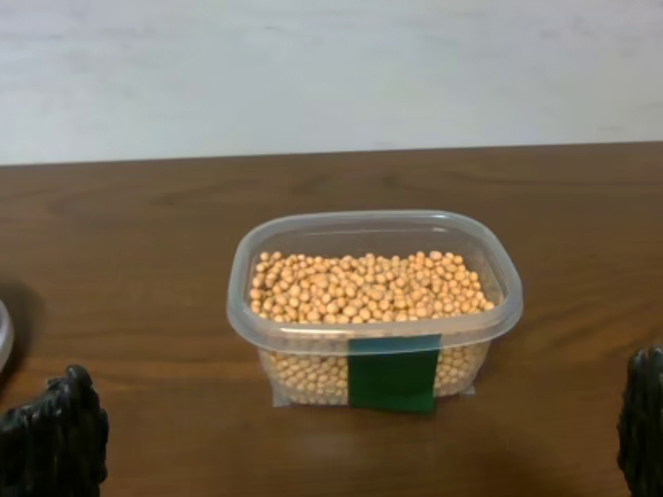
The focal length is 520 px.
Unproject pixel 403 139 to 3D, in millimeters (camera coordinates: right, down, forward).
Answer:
(86, -131, 618)

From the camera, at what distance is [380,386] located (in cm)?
28.5

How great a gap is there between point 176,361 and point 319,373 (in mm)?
111

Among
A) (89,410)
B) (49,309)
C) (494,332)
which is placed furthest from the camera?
(49,309)

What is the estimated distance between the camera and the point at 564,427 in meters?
0.29

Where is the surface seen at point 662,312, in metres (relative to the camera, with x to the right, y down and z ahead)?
(0.237, 0.046, 0.365)

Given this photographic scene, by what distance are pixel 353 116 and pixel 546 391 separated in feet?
1.28

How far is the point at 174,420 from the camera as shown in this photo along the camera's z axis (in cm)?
30.1

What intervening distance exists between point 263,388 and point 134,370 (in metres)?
0.08

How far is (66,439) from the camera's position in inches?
3.46

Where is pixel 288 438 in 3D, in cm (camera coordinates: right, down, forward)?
(-2.3, 10.3, 28.9)

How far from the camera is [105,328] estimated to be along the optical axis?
0.37 m

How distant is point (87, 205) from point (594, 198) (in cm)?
50.3

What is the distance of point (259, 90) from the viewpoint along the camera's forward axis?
0.58m

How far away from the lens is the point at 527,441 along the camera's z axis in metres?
0.28

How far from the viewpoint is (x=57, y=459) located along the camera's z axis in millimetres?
86

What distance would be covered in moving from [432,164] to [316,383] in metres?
0.36

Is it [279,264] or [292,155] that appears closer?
[279,264]

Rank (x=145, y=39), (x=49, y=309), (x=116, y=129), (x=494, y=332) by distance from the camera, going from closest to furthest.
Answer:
(x=494, y=332), (x=49, y=309), (x=145, y=39), (x=116, y=129)

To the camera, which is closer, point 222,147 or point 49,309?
point 49,309

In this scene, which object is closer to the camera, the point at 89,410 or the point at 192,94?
the point at 89,410

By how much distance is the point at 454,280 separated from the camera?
12.19 inches

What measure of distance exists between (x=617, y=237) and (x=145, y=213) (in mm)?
435
